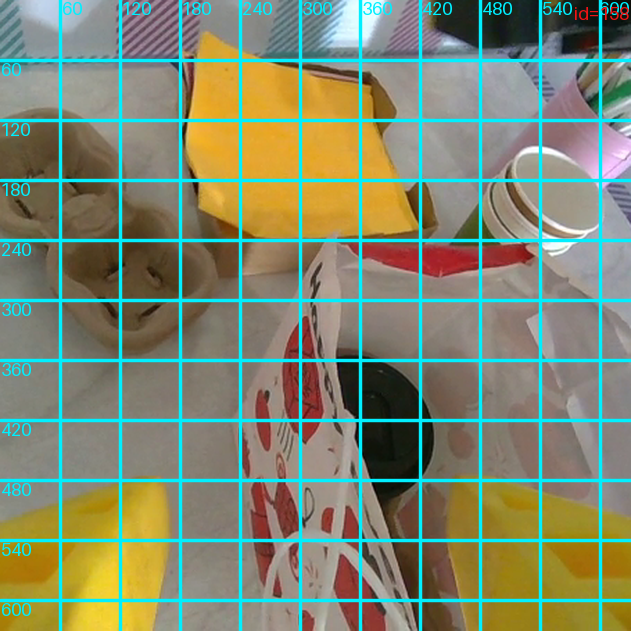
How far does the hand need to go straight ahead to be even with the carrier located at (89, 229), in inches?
12.2 in.

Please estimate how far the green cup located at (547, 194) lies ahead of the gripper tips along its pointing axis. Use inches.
14.3 in.

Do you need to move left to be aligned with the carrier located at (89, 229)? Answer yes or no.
Yes.

